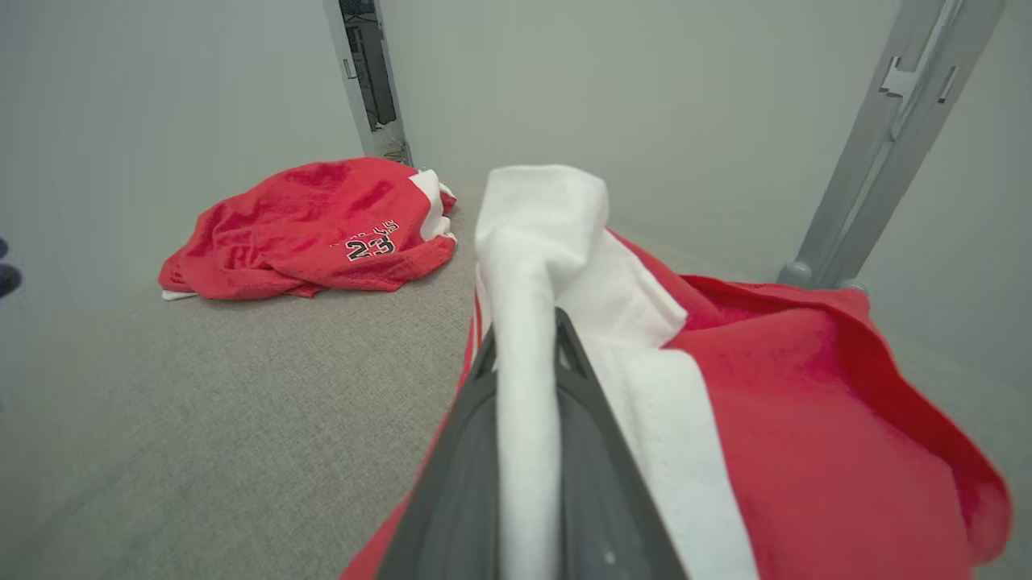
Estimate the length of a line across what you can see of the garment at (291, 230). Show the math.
Physical span ≈ 22.2 cm
Opposite edges: (190, 238), (447, 218)
Span in pixels = √((447 - 190)² + (238 - 218)²) = 258 px
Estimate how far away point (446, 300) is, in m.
0.30
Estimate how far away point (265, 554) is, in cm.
17.2
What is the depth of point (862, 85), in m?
0.42
